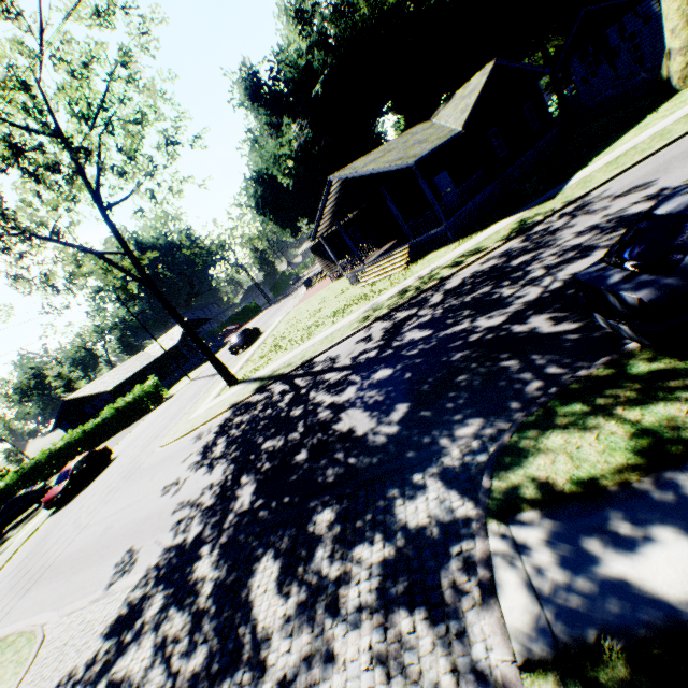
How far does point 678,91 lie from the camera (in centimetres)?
1642

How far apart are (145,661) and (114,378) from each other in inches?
1928

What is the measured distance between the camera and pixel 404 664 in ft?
11.3

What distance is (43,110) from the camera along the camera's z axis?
14.2m

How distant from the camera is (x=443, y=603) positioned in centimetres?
366

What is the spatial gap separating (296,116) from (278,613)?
35.4m

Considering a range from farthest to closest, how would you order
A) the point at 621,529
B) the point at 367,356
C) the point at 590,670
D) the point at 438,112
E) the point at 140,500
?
the point at 438,112, the point at 140,500, the point at 367,356, the point at 621,529, the point at 590,670

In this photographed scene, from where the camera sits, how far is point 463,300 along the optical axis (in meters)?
10.6

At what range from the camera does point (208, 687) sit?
454 centimetres

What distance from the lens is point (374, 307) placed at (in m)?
16.1

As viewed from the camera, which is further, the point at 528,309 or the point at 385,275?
the point at 385,275

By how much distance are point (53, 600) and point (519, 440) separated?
1367 cm

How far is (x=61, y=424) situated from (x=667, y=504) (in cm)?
5948

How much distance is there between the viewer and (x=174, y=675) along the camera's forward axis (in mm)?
5027

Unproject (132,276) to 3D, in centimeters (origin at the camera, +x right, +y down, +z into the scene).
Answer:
(-1180, -375, 1922)

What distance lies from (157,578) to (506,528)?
25.2ft

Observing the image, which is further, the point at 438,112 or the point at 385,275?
the point at 438,112

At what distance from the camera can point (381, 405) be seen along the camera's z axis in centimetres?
813

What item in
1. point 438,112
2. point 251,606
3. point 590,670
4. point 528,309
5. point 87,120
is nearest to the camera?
point 590,670

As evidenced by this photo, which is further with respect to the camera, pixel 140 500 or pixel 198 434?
pixel 198 434

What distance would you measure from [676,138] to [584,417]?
12773 millimetres

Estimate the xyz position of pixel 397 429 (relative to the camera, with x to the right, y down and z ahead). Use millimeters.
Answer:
(1072, 1722, 6930)

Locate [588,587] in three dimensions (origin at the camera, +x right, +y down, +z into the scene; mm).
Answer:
(2156, 2147, 3033)
